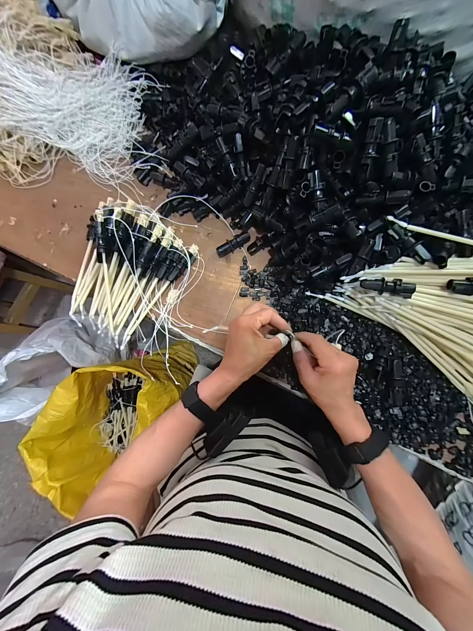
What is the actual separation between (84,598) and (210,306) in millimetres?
355

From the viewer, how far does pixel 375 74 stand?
0.298m

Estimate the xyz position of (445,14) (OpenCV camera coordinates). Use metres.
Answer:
(0.261, -0.376, 0.301)

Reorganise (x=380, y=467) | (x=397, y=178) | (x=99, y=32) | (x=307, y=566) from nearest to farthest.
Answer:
1. (x=307, y=566)
2. (x=380, y=467)
3. (x=397, y=178)
4. (x=99, y=32)

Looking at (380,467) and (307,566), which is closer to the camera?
(307,566)

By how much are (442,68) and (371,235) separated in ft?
0.714

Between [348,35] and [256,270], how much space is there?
32.6cm

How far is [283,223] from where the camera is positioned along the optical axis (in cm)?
39.8

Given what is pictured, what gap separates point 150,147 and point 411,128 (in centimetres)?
43.5

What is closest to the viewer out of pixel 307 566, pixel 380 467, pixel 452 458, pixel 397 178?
pixel 307 566

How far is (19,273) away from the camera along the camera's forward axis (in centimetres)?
82.6

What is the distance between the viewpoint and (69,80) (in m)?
0.463

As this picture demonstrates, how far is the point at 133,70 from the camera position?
48.2 cm

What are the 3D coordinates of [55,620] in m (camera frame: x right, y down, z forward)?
(-0.103, 0.174, 0.137)

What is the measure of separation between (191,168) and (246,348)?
34.4 cm

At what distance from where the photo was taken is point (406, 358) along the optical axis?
393mm

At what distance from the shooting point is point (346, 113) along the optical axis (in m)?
0.323

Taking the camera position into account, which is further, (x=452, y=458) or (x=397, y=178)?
(x=452, y=458)

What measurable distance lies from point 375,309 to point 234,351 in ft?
0.780

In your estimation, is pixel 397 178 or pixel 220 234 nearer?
pixel 397 178

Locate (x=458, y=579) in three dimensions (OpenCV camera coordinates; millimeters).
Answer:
(225, 268, 244)

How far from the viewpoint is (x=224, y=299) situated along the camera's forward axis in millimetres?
444

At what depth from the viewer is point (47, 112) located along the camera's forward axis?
17.96 inches
